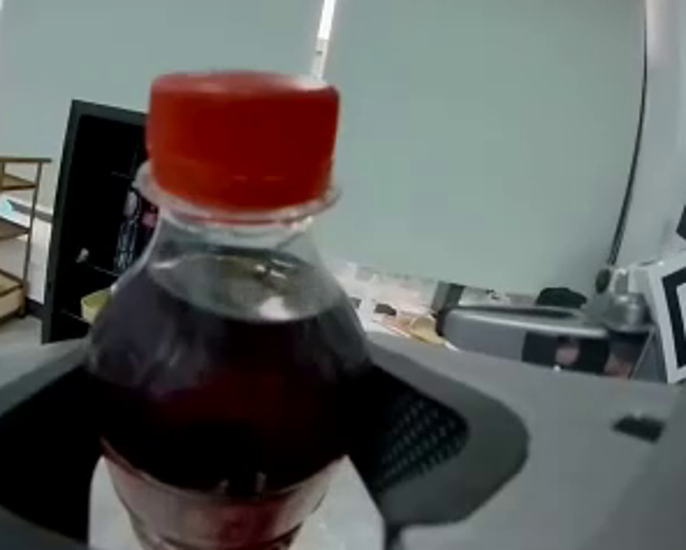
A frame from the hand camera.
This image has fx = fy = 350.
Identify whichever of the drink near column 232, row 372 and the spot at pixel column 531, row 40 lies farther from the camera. the spot at pixel column 531, row 40
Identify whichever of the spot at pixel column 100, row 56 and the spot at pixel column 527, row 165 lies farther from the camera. the spot at pixel column 527, row 165
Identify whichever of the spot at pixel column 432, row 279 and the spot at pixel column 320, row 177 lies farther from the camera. the spot at pixel column 432, row 279
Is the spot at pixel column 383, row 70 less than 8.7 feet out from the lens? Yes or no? yes
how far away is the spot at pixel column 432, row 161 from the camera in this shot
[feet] 5.1 feet
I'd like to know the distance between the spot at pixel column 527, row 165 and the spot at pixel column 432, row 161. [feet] 1.6 feet
